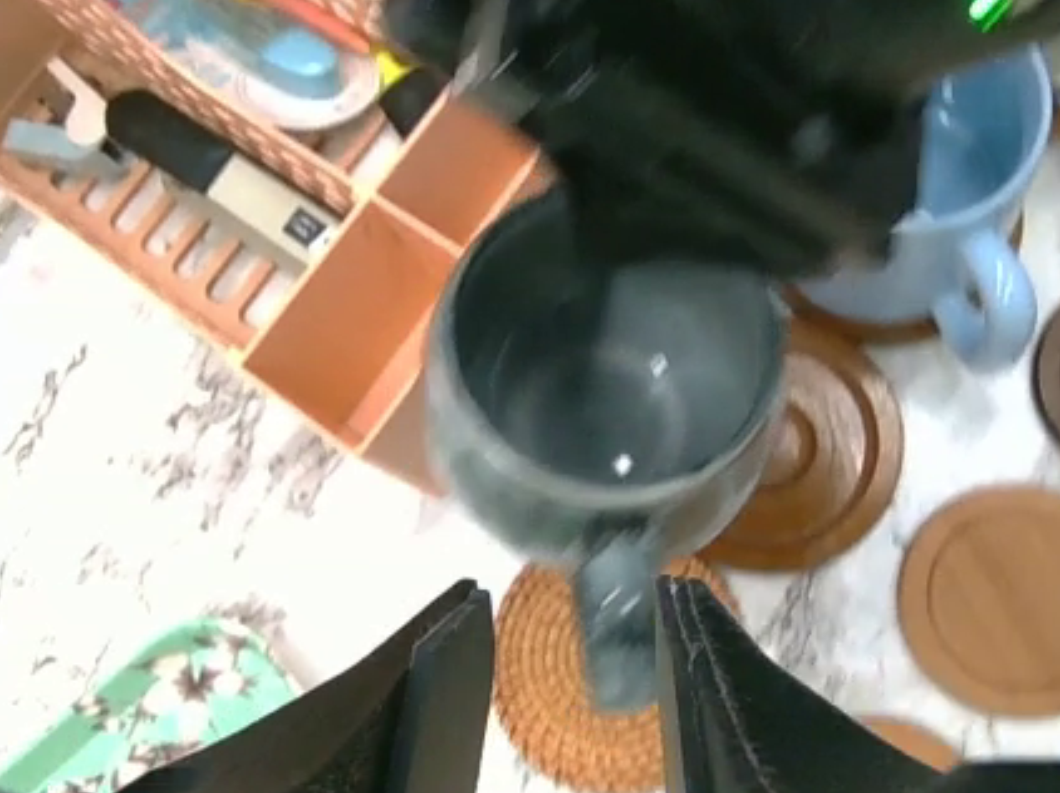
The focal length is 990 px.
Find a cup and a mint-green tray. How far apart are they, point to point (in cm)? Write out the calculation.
Cup: at (601, 400), depth: about 28.3 cm
Mint-green tray: at (204, 678), depth: about 43.1 cm
Gap across the image: about 20.9 cm
Depth gap = 43.1 - 28.3 = 14.8 cm
Total distance = sqrt(gap across the image^2 + depth gap^2) = sqrt(20.9^2 + 14.8^2) = 25.6 cm
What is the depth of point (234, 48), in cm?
46.6
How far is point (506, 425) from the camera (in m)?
0.27
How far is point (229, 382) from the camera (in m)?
0.47
